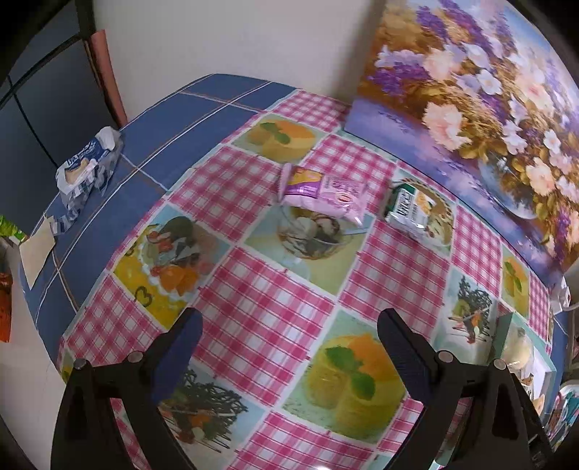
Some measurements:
Whats the length of the pink-purple snack packet near (322, 192)
Use cm. No need to be exact. Leave out the unit.
11
In the actual world, the green-white snack packet near (413, 210) is how far from the pink-purple snack packet near (322, 192) in cm? No need to be exact. Leave out the unit.
12
